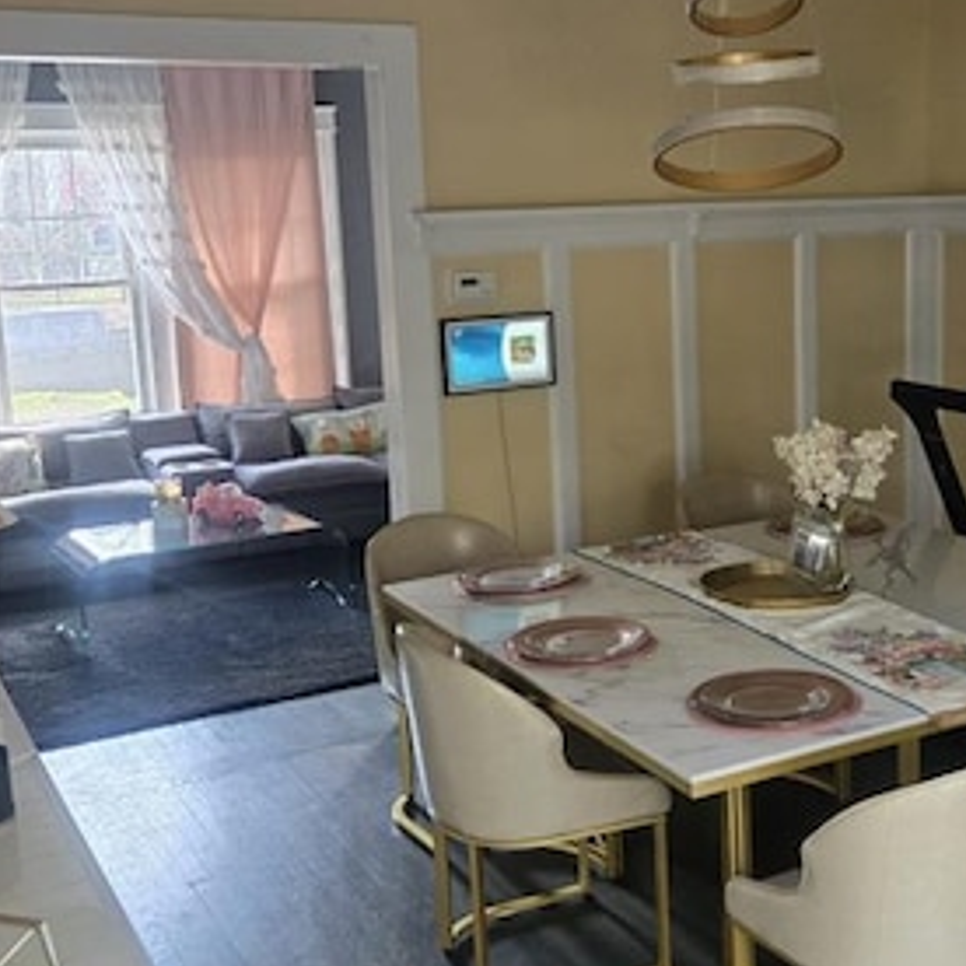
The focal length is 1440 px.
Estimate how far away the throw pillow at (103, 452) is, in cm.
748.4
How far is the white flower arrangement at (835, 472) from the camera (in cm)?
358.2
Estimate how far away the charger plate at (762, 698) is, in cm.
292.2
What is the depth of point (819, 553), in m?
3.672
